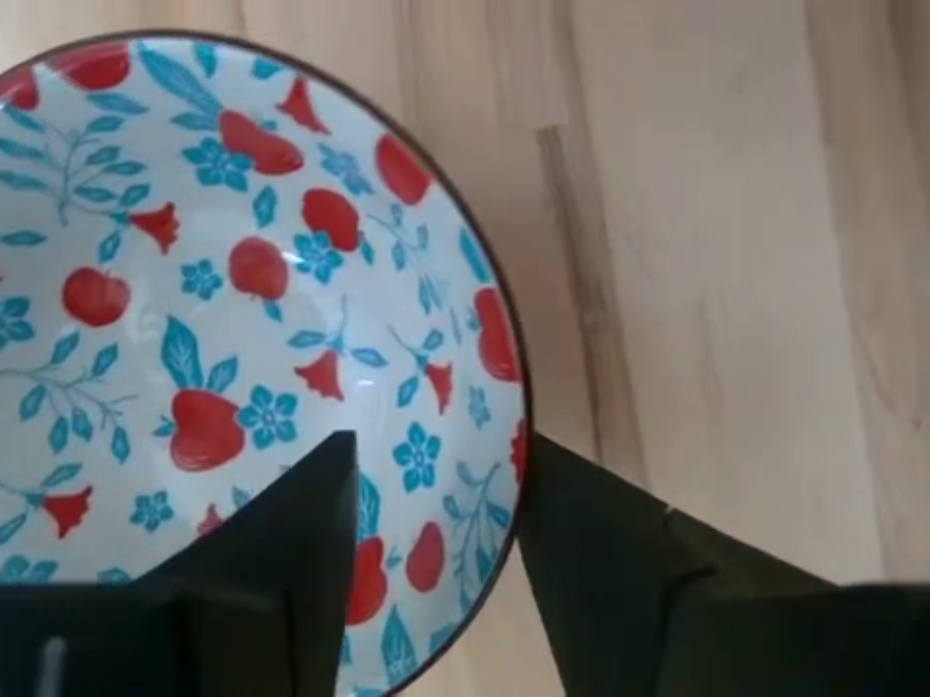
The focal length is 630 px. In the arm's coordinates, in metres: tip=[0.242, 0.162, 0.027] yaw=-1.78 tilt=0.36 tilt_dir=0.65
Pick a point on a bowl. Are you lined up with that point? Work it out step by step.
Bowl: pixel (185, 279)
Spot straight below the gripper: (439, 464)
Gap right in the image ~ -0.059 m
Gap up in the image ~ 0.032 m
Image right, in the arm's axes = (cos(yaw), sin(yaw)) = (cos(-1.78), sin(-1.78)) = (-0.208, -0.978)
Image up, in the arm's axes = (-sin(yaw), cos(yaw)) = (0.978, -0.208)
Move = gap right * image right + gap up * image up = -0.059 * (-0.208, -0.978) + 0.032 * (0.978, -0.208) = (0.044, 0.051) m
Target = tip + move = (0.242, 0.162) + (0.044, 0.051) = (0.286, 0.213) m
Length of the move = sqrt(0.044**2 + 0.051**2) = 0.067 m
Lined up (within 0.02 m)? 0.067 >= 0.02, so no
